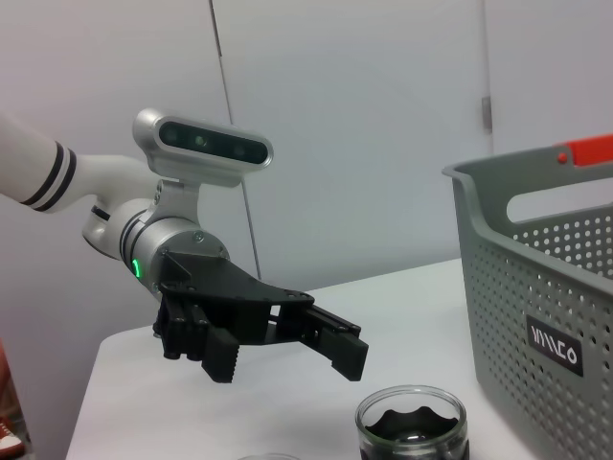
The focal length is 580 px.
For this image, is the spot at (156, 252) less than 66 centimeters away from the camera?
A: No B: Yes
B
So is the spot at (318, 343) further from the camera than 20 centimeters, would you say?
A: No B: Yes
B
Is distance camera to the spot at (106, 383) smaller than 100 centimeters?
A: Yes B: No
A
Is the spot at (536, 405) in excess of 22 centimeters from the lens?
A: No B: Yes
B
